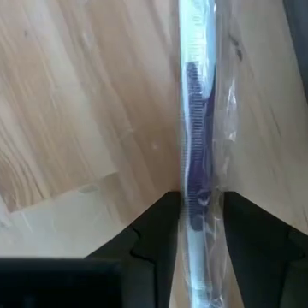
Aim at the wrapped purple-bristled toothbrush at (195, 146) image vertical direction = up
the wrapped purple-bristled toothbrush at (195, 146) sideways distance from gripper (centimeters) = left by 0.3
